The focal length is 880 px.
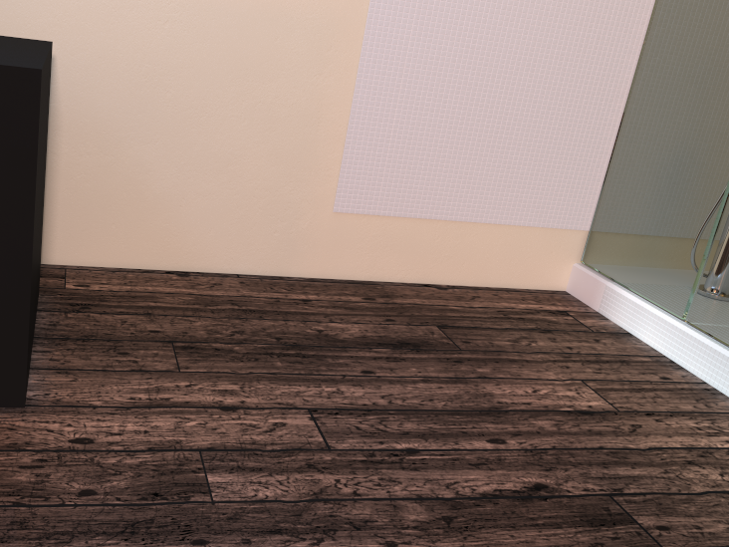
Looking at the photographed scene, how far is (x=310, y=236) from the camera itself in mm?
3235

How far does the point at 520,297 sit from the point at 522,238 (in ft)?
0.76

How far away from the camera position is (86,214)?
2962 millimetres

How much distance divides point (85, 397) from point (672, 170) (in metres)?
2.12

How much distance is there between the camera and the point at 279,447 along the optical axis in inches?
79.0

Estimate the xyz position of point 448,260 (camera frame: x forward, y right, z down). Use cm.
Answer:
(344, 32, -5)

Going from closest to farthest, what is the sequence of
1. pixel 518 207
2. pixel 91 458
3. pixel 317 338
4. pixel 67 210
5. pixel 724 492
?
1. pixel 91 458
2. pixel 724 492
3. pixel 317 338
4. pixel 67 210
5. pixel 518 207

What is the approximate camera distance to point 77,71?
2796 millimetres

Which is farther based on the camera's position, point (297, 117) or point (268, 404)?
point (297, 117)

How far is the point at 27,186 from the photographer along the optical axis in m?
1.80

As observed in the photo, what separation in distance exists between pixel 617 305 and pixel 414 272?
76 cm

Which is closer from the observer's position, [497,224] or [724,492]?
[724,492]

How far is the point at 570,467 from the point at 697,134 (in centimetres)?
142

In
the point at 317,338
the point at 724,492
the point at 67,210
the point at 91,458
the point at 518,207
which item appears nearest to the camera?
the point at 91,458

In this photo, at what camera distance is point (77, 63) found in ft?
9.14

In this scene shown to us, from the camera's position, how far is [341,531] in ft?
5.68

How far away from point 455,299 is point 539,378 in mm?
698

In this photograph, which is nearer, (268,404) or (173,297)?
(268,404)

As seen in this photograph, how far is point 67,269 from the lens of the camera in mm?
2963

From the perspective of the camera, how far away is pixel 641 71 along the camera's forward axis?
3.34 m

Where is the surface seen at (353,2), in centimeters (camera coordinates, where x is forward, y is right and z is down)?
(299, -4, -91)

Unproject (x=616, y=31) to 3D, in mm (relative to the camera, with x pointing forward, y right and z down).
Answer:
(3305, 920, -885)

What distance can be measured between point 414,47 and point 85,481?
1.96 metres
